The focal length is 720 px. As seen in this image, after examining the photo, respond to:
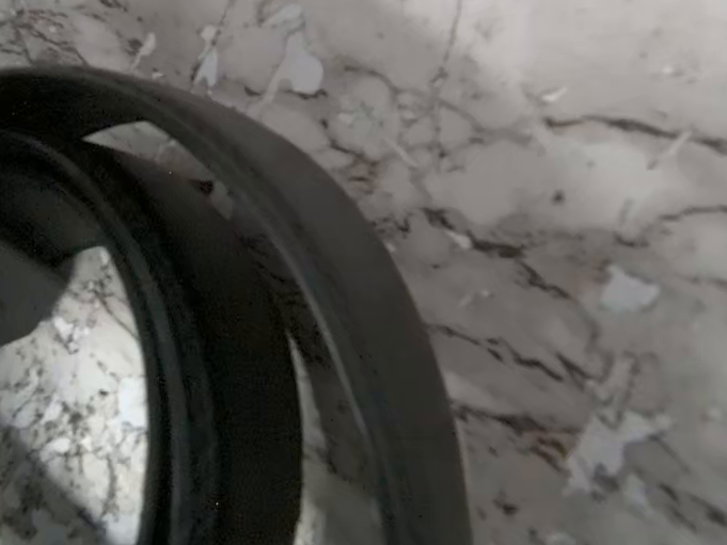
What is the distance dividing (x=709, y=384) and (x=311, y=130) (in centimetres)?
6.9

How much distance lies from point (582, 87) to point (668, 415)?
0.045 meters

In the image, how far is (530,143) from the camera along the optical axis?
115 millimetres

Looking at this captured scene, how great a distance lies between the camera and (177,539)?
0.095 meters

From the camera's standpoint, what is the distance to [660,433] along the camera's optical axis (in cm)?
11.0

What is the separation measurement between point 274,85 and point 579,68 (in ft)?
0.166

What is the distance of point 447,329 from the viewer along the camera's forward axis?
11.9cm

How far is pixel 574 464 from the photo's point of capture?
11.3cm

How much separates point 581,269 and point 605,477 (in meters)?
0.028

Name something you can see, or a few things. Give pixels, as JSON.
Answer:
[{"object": "loose belt", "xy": [241, 371]}]

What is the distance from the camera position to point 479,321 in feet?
0.385

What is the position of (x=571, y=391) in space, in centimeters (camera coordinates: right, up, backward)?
(2.9, -1.6, -11.3)

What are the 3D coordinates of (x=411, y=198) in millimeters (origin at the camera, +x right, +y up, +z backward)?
(7, 12, -120)

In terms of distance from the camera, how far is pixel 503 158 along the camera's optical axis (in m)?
0.116

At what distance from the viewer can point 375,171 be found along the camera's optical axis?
122mm
